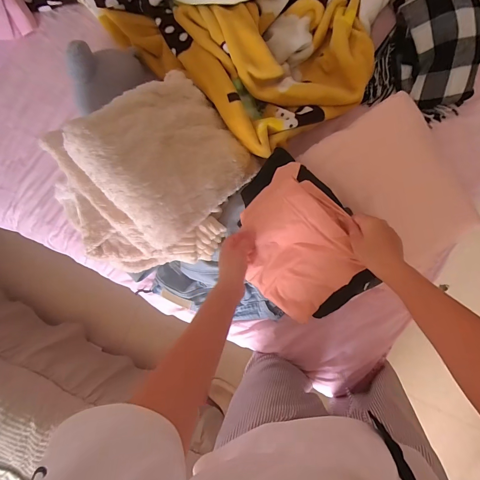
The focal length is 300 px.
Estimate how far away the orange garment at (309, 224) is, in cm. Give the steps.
Opposite edges: (257, 172), (378, 285)
Actual size ~ 31.6 cm
Size in pixels = sqrt((378 - 257)**2 + (285 - 172)**2) = 166 px
Depth = focal length * actual size / size in pixels = 300 * 31.6 / 166 = 57.1 cm
